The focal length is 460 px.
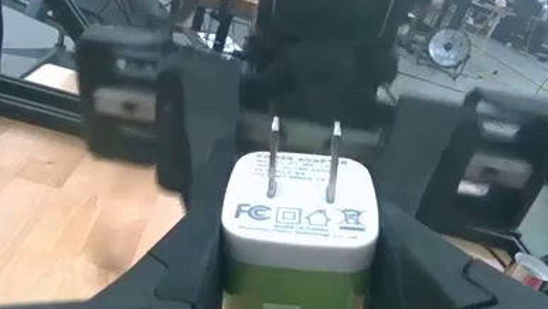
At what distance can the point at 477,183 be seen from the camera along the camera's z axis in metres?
0.173

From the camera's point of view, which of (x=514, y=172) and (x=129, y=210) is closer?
(x=514, y=172)

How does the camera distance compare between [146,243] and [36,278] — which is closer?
[36,278]

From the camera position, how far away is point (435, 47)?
4973 millimetres

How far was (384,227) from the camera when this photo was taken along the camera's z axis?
0.093 meters

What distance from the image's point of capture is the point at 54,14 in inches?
19.64

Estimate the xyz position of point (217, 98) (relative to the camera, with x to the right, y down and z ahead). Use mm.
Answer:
(-19, -19, 158)

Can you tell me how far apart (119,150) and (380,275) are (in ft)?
0.440

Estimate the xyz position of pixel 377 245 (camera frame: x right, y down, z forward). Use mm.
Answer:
(20, 18, 91)

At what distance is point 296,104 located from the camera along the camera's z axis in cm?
17.8

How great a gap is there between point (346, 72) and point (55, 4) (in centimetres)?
43.3

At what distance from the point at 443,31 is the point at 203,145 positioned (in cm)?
523.4

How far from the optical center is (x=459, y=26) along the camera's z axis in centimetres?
483.0

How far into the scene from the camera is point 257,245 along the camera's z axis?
89mm

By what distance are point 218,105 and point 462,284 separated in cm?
10.6

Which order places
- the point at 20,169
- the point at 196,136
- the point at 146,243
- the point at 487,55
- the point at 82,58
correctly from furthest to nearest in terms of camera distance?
the point at 487,55
the point at 20,169
the point at 146,243
the point at 82,58
the point at 196,136

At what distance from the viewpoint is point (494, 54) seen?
4.764 m

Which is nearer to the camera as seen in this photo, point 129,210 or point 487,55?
point 129,210

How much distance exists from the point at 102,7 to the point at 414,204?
1955 mm

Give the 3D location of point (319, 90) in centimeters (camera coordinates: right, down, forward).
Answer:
(1.7, -2.5, 17.9)

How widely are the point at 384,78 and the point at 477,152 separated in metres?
0.044

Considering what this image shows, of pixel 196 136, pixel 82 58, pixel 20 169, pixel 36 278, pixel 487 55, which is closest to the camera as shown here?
pixel 196 136

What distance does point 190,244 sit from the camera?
0.079 m
